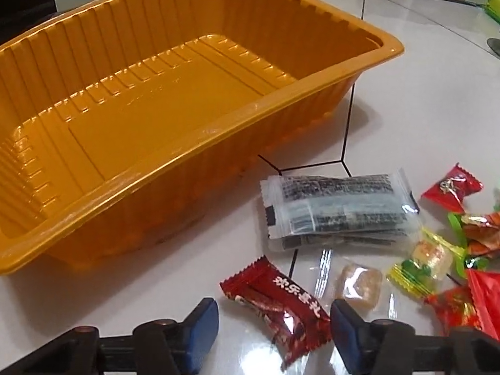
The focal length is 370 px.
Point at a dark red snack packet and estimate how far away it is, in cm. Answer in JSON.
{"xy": [298, 321], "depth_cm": 16.2}
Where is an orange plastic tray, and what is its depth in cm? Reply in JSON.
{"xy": [102, 120], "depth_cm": 24.6}
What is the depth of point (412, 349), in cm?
8.3
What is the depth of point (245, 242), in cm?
20.2
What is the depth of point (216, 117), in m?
0.255
